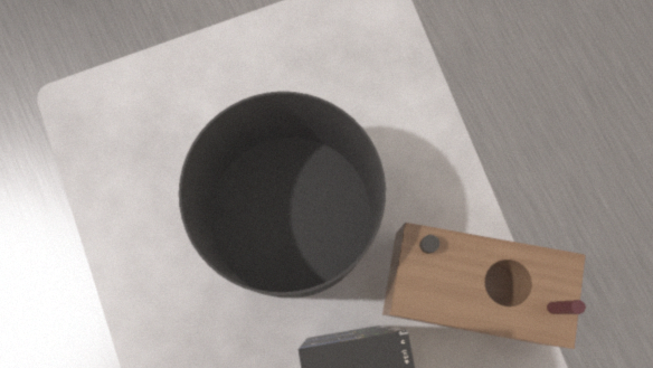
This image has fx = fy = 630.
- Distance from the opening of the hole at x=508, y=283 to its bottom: 44 millimeters
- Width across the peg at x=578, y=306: 8 millimeters
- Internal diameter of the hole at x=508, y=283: 31 millimeters
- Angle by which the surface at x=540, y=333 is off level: 0 degrees
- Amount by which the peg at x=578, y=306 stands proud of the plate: 42 millimeters
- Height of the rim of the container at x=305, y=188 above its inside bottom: 96 millimeters
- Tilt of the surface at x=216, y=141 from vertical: 0 degrees
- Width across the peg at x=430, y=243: 12 millimeters
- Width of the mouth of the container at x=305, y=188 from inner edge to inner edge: 124 millimeters
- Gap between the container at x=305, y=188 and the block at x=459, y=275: 18 millimeters
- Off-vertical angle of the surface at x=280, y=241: 90 degrees
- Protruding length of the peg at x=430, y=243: 10 millimeters
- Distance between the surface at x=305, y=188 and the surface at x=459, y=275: 137 millimeters
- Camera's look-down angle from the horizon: 78 degrees
